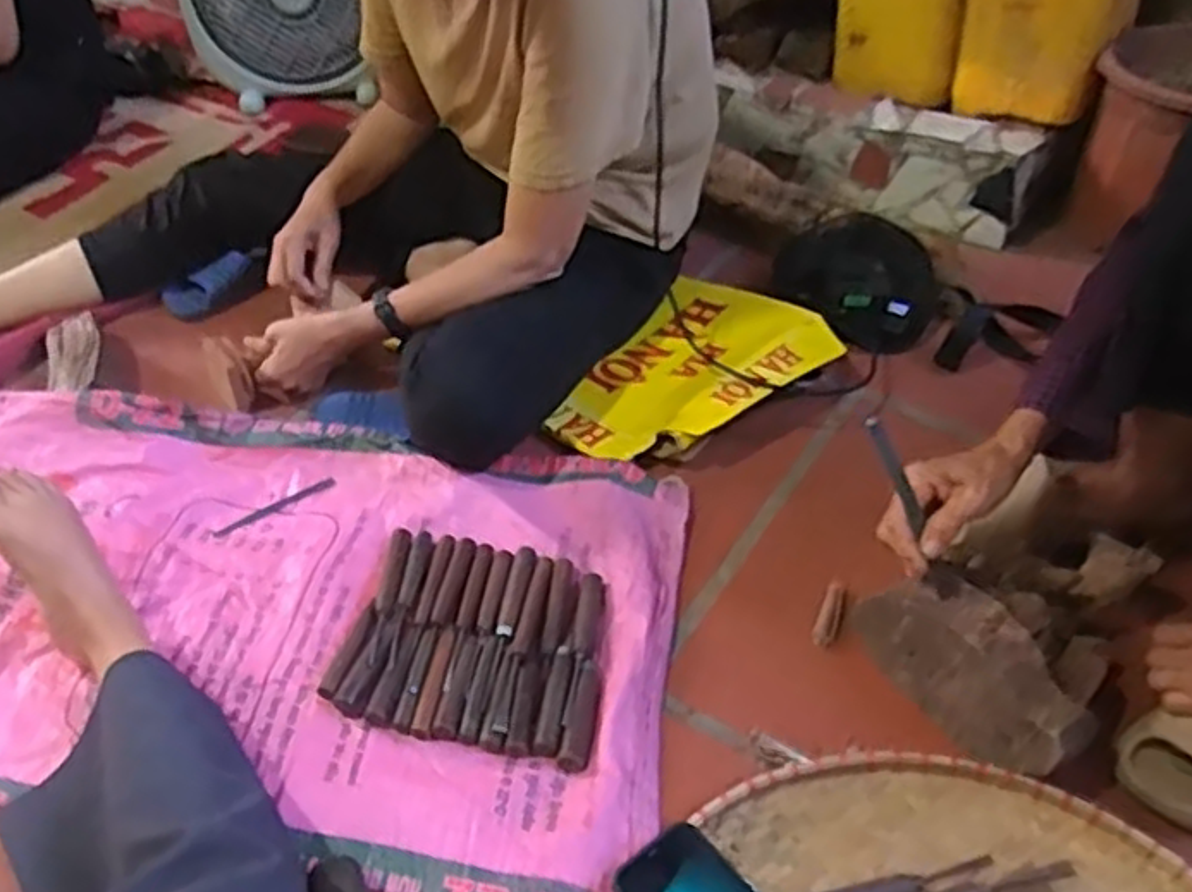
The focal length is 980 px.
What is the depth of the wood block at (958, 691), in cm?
81.2
